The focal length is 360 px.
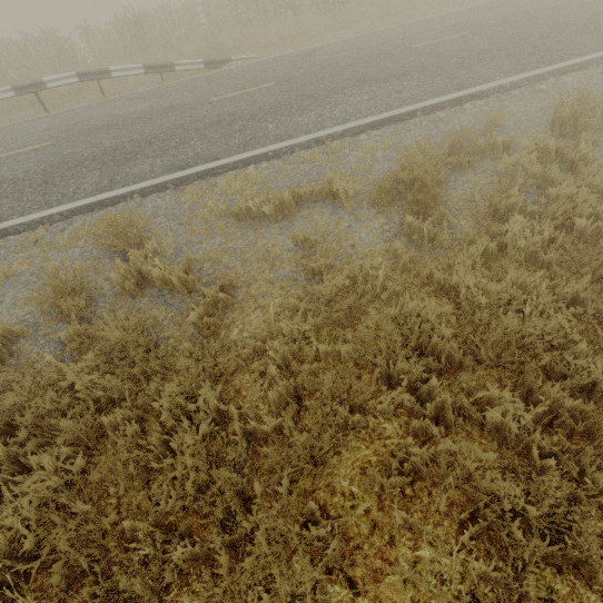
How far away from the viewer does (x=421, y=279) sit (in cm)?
436

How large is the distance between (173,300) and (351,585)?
11.5 ft

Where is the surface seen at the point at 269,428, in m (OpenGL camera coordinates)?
(-0.28, -1.12, -3.23)

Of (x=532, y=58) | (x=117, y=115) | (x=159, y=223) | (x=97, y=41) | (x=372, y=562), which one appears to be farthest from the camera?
(x=97, y=41)

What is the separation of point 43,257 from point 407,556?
6252 mm

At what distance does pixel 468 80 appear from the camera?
298 inches

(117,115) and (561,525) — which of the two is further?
(117,115)

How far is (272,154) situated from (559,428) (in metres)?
6.16

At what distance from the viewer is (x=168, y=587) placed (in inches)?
109

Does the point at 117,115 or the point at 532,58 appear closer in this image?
the point at 532,58

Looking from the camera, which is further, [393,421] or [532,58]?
[532,58]

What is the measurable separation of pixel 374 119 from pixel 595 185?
13.4 ft

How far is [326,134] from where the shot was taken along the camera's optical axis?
6966mm

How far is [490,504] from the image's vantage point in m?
2.64

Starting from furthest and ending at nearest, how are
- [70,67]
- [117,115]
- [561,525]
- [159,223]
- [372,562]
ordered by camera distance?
1. [70,67]
2. [117,115]
3. [159,223]
4. [372,562]
5. [561,525]

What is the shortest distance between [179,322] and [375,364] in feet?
7.90

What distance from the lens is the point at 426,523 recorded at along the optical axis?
2.74 meters

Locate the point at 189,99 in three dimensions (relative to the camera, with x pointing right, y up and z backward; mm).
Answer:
(-3052, 5544, -9575)

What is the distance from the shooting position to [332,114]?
7.48 meters

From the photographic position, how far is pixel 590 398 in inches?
122

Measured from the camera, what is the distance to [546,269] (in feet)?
13.7

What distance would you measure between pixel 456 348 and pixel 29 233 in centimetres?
717
